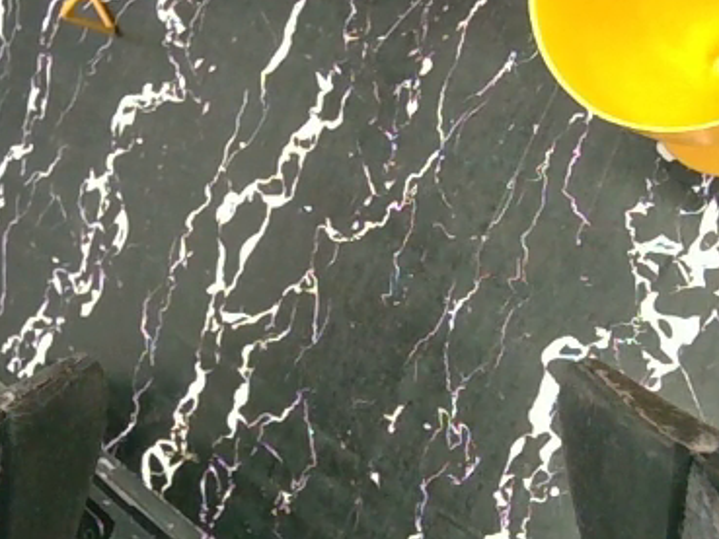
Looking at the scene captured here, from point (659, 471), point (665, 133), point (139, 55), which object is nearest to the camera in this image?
point (659, 471)

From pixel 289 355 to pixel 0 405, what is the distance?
0.37 meters

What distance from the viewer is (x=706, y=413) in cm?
36.9

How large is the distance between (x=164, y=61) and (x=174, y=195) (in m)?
0.09

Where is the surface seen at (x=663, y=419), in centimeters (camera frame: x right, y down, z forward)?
(4.0, 2.0, 10.9)

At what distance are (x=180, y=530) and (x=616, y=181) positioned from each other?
33.4 cm

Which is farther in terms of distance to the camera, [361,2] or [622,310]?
[361,2]

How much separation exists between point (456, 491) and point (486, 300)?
3.88 inches

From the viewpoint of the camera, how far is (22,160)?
59.9 centimetres

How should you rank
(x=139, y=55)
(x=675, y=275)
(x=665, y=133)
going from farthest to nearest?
(x=139, y=55)
(x=675, y=275)
(x=665, y=133)

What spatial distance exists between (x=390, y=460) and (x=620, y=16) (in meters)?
0.26

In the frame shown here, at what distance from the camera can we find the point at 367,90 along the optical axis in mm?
457

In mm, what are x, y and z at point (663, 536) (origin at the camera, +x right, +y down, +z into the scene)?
(35, 31, 97)

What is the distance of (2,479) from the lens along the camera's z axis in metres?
0.11

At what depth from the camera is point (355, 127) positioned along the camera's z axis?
1.512ft

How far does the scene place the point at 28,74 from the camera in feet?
1.96

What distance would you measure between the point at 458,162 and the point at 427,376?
0.365 ft

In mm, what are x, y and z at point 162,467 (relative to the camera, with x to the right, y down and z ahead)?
(-123, 124, 530)

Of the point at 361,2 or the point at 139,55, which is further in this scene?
the point at 139,55

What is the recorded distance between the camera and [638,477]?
0.11m

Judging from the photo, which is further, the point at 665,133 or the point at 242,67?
the point at 242,67

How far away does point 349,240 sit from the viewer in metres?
0.46

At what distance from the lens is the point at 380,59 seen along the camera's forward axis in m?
0.45
